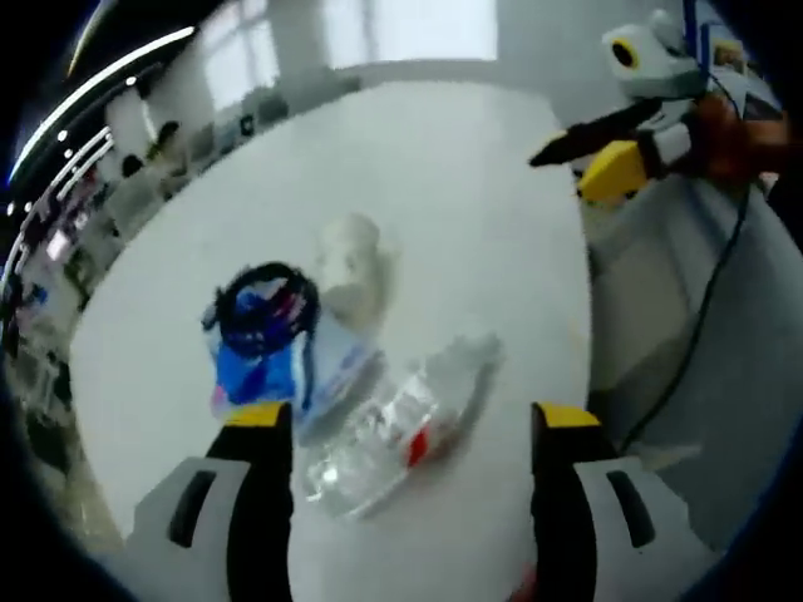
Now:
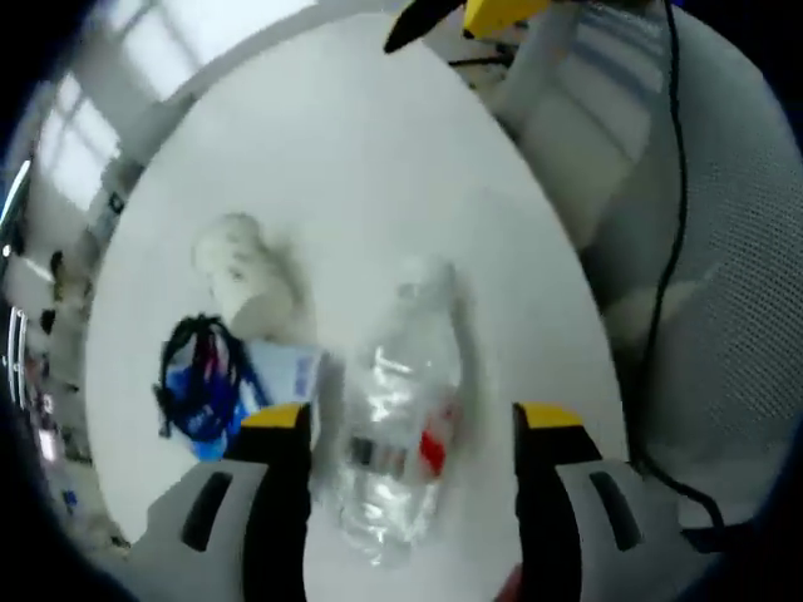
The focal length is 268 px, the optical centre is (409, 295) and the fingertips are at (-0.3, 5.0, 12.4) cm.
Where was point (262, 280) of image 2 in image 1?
[365, 277]
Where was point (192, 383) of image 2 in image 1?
[258, 310]
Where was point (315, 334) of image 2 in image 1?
[378, 334]
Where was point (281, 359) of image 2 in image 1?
[340, 336]
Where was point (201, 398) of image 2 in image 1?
[258, 325]
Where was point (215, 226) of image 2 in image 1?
[348, 219]
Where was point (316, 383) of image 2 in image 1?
[362, 365]
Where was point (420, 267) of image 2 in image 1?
[477, 330]
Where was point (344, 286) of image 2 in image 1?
[417, 314]
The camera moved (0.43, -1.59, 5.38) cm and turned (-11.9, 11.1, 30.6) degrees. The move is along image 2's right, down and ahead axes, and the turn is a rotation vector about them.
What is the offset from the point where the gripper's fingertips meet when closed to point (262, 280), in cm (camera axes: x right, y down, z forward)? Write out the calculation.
Same point in image 1: (365, 277)
Lens distortion: too large to triangulate
Estimated depth ≈ 15.8 cm
Right of the camera ≈ -9.7 cm
Down from the camera ≈ -1.0 cm
Offset = (right, down, depth) - fingertips = (-9.7, -1.0, 15.8) - (-0.3, 5.0, 12.4) = (-9.4, -6.0, 3.4) cm
If I closed now, would that point be between the fingertips? no
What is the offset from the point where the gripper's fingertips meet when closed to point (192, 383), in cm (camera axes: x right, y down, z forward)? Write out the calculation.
Same point in image 1: (258, 310)
Lens distortion: too large to triangulate
Estimated depth ≈ 14.8 cm
Right of the camera ≈ -16.9 cm
Down from the camera ≈ 6.8 cm
Offset = (right, down, depth) - fingertips = (-16.9, 6.8, 14.8) - (-0.3, 5.0, 12.4) = (-16.6, 1.8, 2.4) cm
If I closed now, would that point be between the fingertips? no
